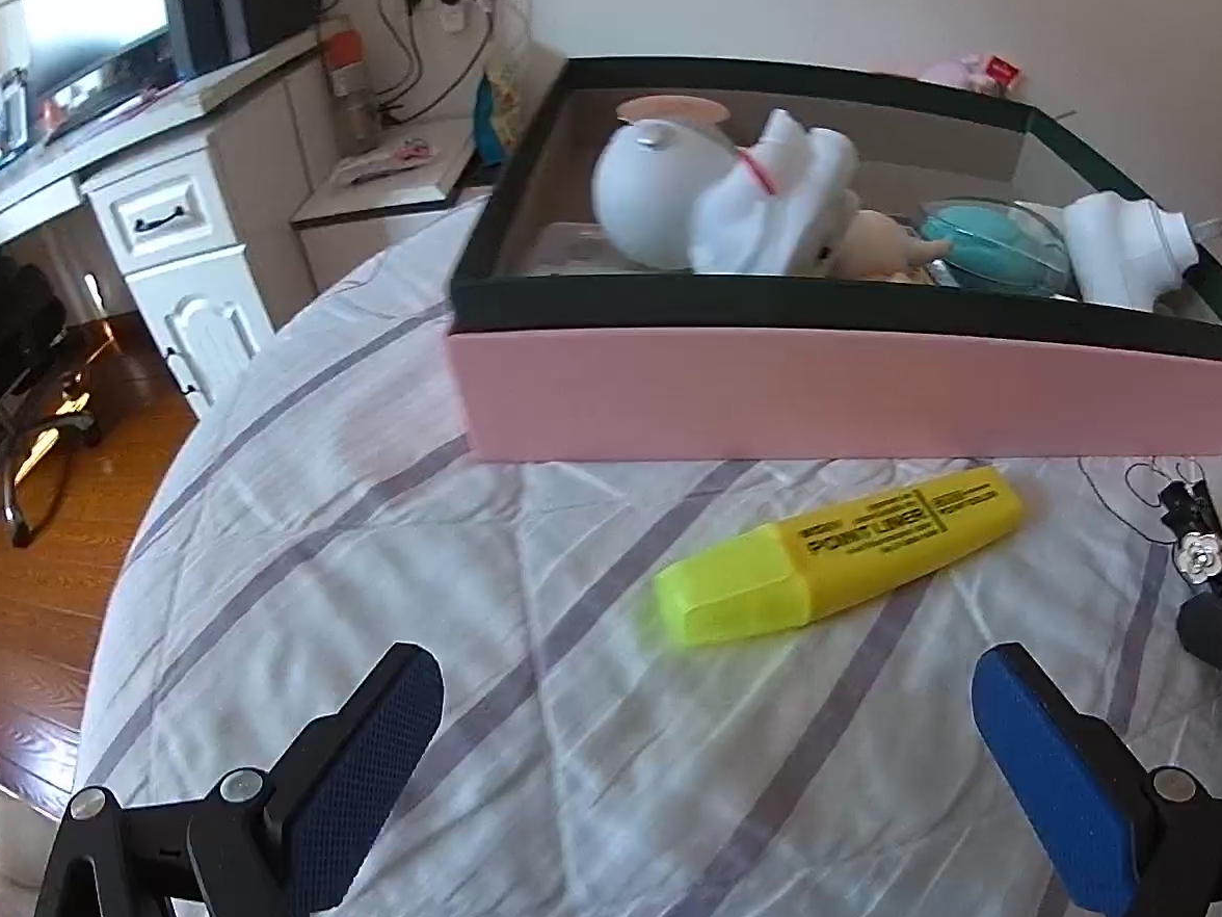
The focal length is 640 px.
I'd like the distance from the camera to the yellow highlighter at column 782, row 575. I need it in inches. Looks like 5.6 inches.
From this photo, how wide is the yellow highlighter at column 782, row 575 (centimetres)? Somewhere near 2.5 centimetres.
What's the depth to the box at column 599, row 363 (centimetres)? 15.6 centimetres from the camera.
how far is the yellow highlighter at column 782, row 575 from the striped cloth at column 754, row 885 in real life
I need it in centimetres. ~6.8 centimetres
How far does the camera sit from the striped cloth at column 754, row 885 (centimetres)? It's roughly 10.6 centimetres from the lens.
